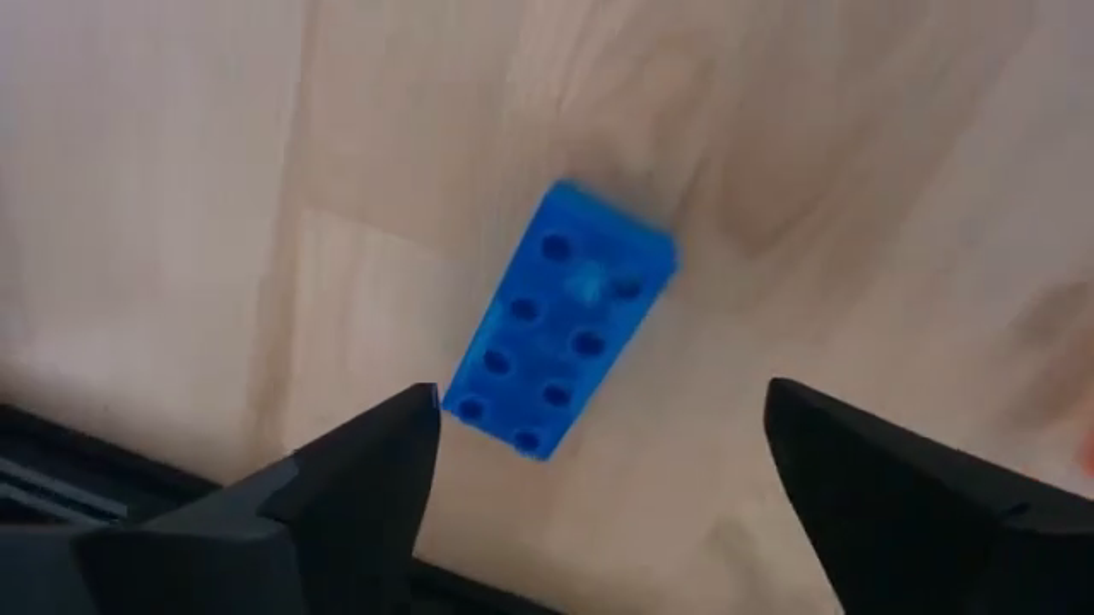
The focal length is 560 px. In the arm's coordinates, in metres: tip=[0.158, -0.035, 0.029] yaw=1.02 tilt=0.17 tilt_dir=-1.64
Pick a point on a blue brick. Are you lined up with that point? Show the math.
Blue brick: pixel (564, 325)
Where the gripper would land: (609, 355)
Gap right in the image ≈ -0.011 m
Gap up in the image ≈ 0.007 m
Image right, in the arm's axes = (cos(yaw), sin(yaw)) = (cos(1.02), sin(1.02)) = (0.523, 0.852)
Image up, in the arm's axes = (-sin(yaw), cos(yaw)) = (-0.852, 0.523)
Move = gap right × image right + gap up × image up = -0.011 × (0.523, 0.852) + 0.007 × (-0.852, 0.523) = (-0.012, -0.006) m
Target = tip + move = (0.158, -0.035) + (-0.012, -0.006) = (0.146, -0.041) m
Distance to move = √((-0.012)² + (-0.006)²) = 0.013 m
Lined up (within 0.02 m)? 0.013 < 0.02, so yes
